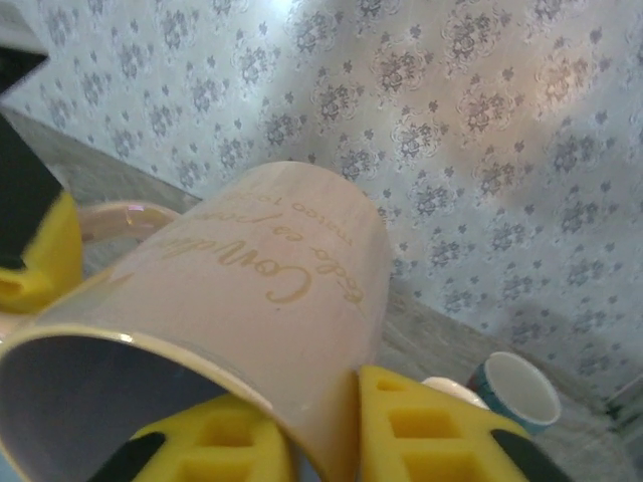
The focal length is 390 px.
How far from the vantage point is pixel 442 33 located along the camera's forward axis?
443 mm

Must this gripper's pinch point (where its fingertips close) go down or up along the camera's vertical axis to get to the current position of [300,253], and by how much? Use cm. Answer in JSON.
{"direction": "up", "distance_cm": 3.2}

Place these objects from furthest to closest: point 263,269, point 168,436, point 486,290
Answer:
point 486,290, point 263,269, point 168,436

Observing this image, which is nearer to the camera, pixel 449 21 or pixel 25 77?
pixel 25 77

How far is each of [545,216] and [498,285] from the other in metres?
0.122

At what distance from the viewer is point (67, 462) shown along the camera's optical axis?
106 millimetres

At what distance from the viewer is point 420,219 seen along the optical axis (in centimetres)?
55.8

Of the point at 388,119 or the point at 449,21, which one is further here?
the point at 388,119

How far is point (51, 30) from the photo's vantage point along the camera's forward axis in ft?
1.832

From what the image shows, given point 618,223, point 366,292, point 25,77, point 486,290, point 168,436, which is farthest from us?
point 486,290

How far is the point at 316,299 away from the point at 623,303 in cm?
62.3

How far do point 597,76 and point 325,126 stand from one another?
1.038ft

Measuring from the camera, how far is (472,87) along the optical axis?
18.21 inches

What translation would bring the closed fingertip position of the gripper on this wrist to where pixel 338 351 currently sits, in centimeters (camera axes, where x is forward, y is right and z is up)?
(-0.7, 0.2, 1.1)

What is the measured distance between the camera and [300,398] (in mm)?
71

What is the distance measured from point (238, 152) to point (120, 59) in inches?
8.28

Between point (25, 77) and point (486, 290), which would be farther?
point (486, 290)

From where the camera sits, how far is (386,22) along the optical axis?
0.452 meters

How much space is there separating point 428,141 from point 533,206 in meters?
0.163

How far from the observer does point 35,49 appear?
161 mm

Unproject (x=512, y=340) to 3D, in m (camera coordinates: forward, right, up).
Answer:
(0.616, 0.300, -0.157)

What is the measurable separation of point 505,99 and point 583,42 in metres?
0.089

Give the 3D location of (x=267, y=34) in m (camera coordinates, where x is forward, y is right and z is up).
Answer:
(0.490, -0.069, 0.260)

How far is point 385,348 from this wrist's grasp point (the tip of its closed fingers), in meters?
0.444

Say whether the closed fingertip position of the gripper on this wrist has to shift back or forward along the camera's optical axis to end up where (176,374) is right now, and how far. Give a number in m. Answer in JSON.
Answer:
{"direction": "forward", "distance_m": 0.043}

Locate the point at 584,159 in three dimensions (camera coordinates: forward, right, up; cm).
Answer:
(46.9, 31.5, 9.9)

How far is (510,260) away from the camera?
0.553 meters
